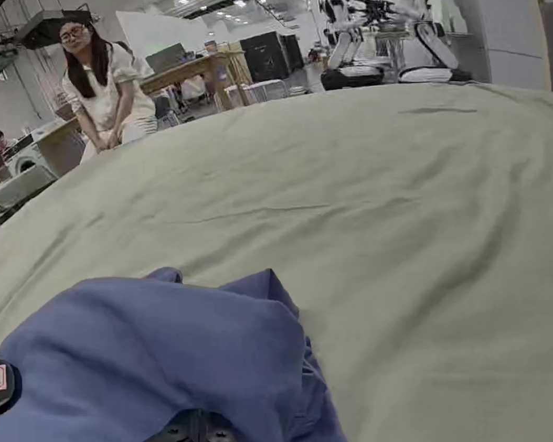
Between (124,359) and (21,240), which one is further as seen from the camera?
(21,240)

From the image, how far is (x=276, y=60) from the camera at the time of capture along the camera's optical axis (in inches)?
261.73

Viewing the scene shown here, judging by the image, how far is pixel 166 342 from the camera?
4.09 inches

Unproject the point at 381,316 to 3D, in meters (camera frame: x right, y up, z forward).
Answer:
(0.061, -0.050, 0.159)

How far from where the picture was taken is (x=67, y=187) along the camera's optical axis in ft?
2.49

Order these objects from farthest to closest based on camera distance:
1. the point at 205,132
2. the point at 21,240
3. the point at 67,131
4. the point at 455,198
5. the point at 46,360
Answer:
1. the point at 67,131
2. the point at 205,132
3. the point at 21,240
4. the point at 455,198
5. the point at 46,360

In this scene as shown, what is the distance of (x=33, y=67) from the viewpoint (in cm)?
510.8

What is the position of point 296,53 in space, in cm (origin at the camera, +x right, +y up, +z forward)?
(64.5, 396.5, 652.7)

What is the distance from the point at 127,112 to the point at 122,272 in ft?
4.51

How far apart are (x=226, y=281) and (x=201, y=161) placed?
350 mm

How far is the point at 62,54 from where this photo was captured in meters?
5.48

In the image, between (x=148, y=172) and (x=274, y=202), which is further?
(x=148, y=172)

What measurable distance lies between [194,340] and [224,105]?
191.2cm

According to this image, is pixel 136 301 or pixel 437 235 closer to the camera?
pixel 136 301

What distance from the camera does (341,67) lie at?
3.41 m

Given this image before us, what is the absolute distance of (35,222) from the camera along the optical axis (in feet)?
1.76

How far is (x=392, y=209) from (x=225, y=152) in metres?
0.34

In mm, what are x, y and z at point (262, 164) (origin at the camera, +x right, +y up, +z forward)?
(-18, 79, 416)

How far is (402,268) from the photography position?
0.19 meters

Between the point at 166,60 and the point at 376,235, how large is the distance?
222.8cm

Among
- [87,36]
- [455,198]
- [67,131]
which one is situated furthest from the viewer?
[67,131]

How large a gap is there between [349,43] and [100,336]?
3.97 metres

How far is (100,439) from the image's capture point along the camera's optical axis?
7.8 cm
